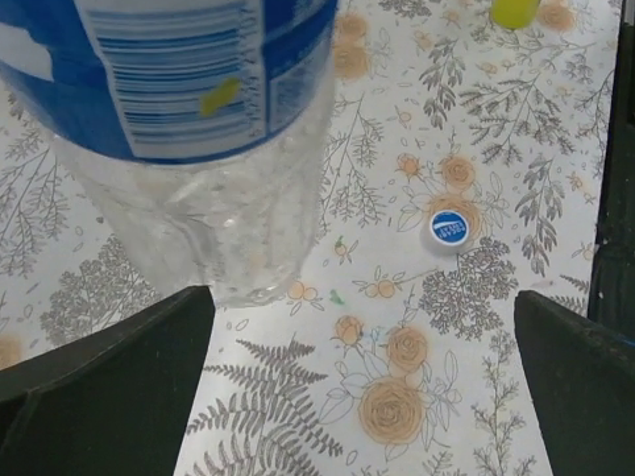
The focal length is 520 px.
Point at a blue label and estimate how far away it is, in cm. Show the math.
Pixel: (448, 223)
Edge pixels: (432, 227), (468, 227)
Size in pixels = 468 - 432 = 36 px
Actual size ≈ 2.5 cm
Depth = focal length × actual size / size in pixels = 520 × 2.5 / 36 = 36.1 cm
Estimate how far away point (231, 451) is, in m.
0.297
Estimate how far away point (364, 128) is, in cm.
41.3
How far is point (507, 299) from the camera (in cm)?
36.0
